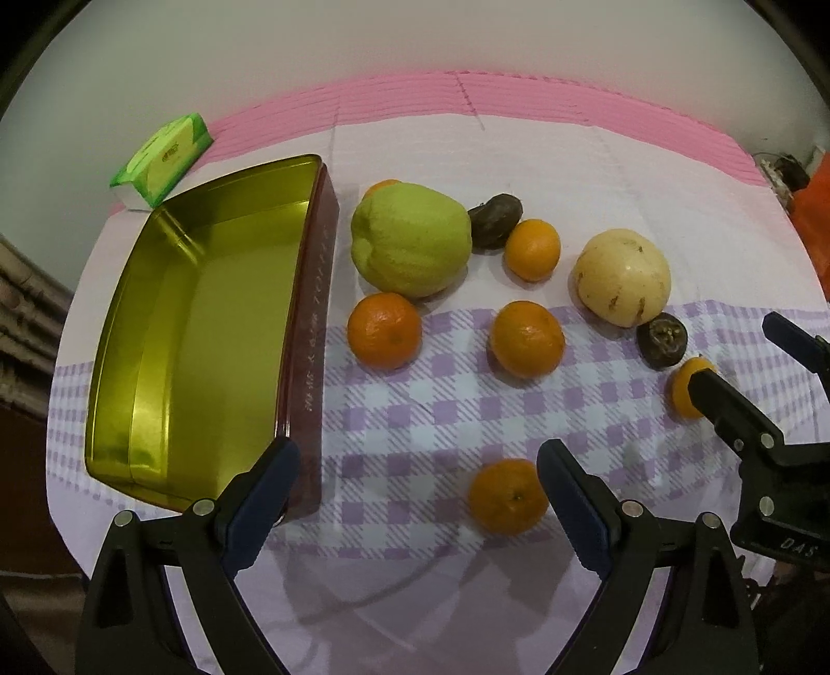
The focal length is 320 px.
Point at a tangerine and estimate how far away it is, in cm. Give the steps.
Position in the image: (384, 324)
Endpoints: (384, 293), (384, 368)
Apparent span = 368 - 293 = 75 px
True span ~ 3.9 cm
Distance from the camera = focal length * true span / apparent span = 320 * 3.9 / 75 = 16.6 cm
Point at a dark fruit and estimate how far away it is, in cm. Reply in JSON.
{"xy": [661, 338], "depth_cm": 16.0}
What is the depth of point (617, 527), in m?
0.059
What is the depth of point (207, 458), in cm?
16.8
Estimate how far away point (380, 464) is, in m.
0.164
